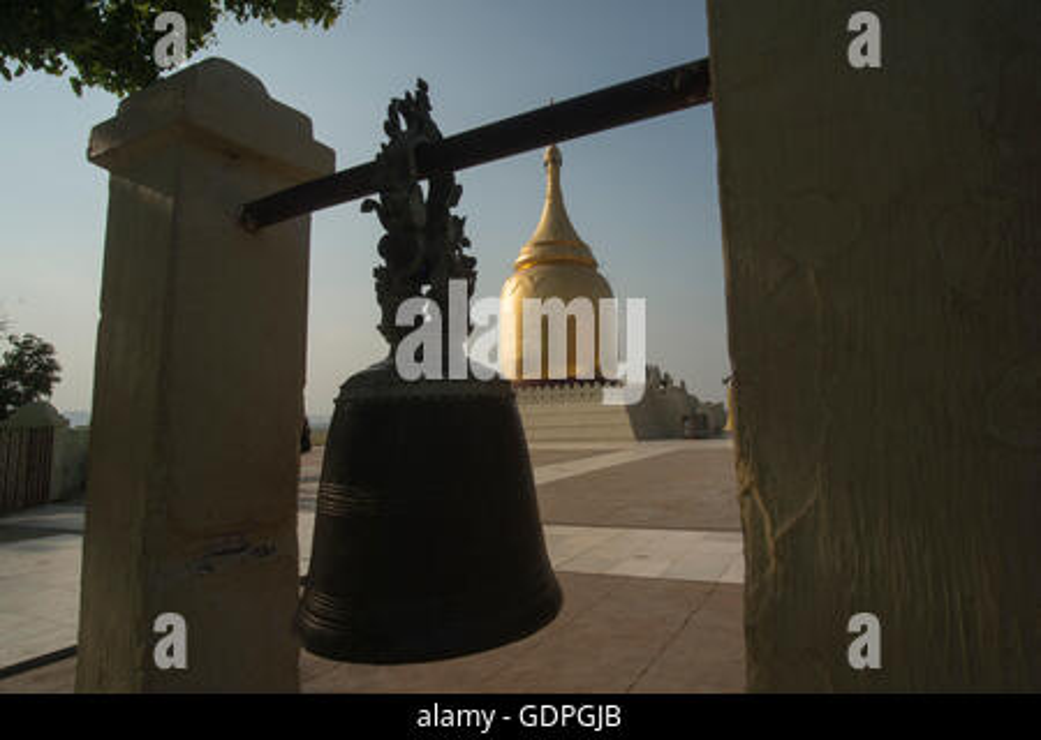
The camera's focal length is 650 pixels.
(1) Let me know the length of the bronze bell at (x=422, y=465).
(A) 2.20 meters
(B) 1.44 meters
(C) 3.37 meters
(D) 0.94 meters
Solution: B
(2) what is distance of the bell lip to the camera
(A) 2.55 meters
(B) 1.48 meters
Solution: B
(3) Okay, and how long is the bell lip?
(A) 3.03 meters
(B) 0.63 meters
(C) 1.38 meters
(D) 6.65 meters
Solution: B
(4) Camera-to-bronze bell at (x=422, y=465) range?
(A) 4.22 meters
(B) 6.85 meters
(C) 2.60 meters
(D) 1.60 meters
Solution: D
